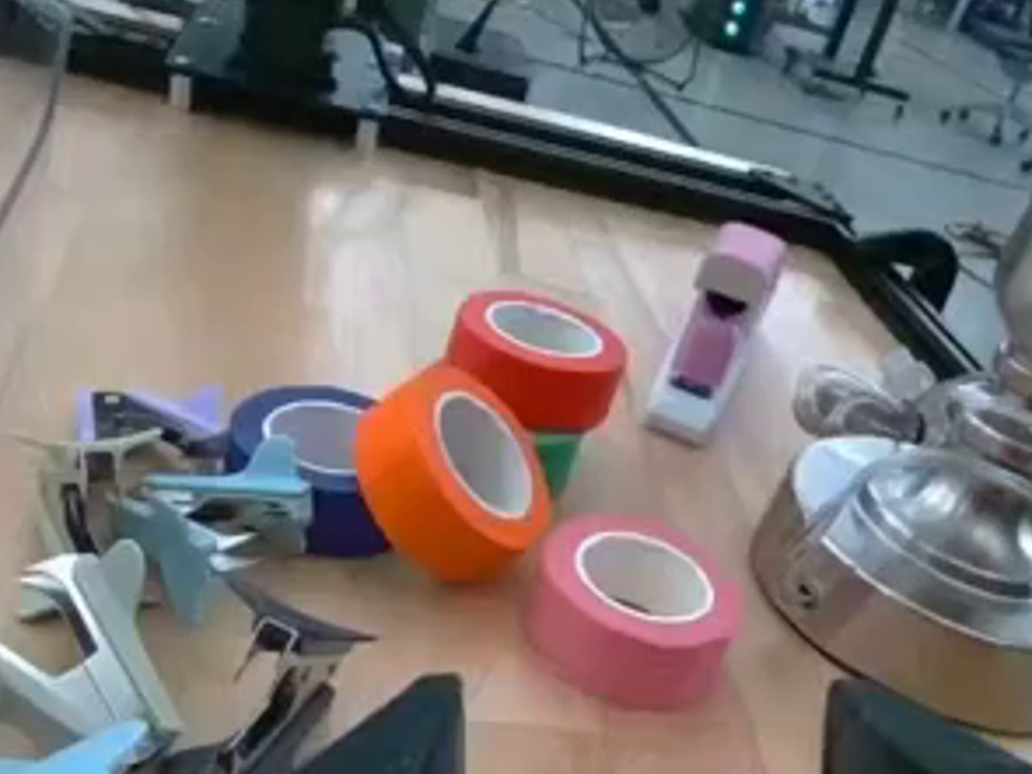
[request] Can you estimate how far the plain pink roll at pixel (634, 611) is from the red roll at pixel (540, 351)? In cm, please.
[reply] 10.8 cm
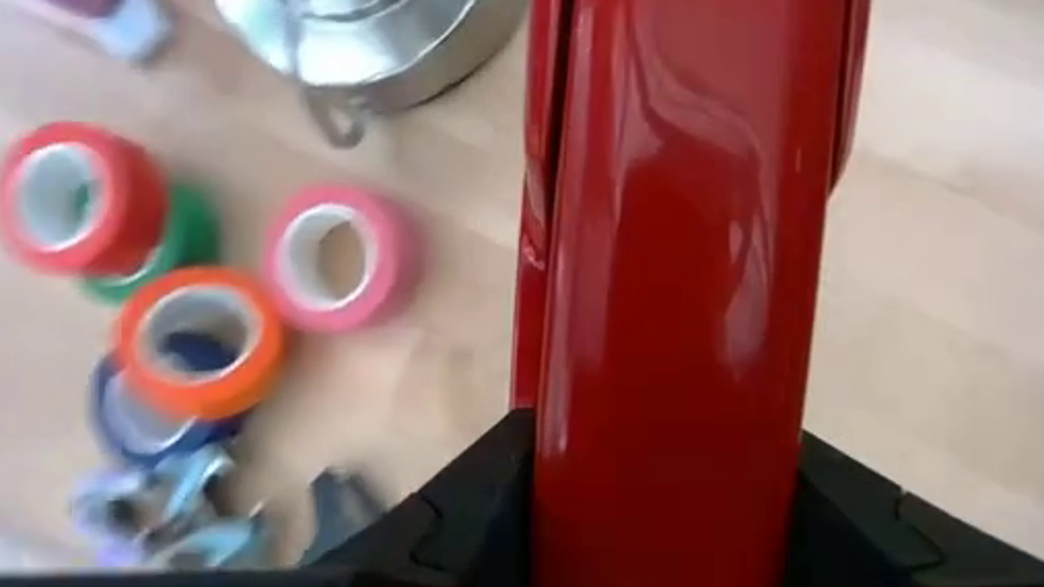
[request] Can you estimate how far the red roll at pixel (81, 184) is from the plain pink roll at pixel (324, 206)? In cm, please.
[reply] 10.4 cm
